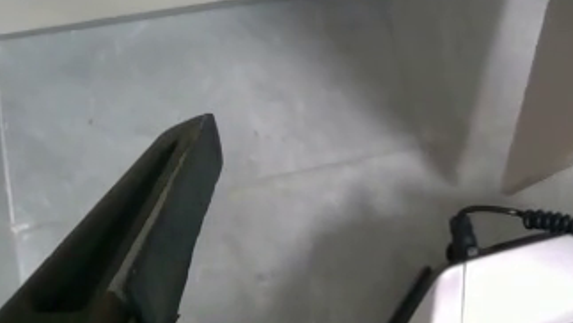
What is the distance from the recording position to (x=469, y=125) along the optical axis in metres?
0.86

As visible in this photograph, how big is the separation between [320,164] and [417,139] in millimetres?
151

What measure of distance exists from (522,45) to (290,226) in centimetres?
46.4

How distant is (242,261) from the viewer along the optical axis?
0.82m

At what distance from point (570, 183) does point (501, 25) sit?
274 millimetres

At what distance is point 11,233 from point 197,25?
367 mm

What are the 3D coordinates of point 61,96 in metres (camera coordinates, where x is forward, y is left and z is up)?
(0.841, 0.294, 0.086)

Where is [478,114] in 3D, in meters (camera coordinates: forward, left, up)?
(0.859, -0.295, 0.072)

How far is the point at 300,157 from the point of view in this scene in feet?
2.78

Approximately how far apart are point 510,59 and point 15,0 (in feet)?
2.19

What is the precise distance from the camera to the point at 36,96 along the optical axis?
2.756ft

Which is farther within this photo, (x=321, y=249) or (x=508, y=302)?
(x=321, y=249)

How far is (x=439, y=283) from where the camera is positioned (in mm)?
559

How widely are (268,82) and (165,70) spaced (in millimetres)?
143

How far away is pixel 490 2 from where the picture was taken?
881 mm

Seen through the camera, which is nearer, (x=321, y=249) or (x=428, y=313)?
(x=428, y=313)

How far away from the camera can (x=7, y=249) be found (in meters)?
0.81

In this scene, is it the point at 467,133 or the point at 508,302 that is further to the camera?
the point at 467,133

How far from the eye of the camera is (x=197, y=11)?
2.861ft

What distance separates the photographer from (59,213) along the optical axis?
841mm

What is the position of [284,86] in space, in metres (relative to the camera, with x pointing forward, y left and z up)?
(0.865, -0.001, 0.110)
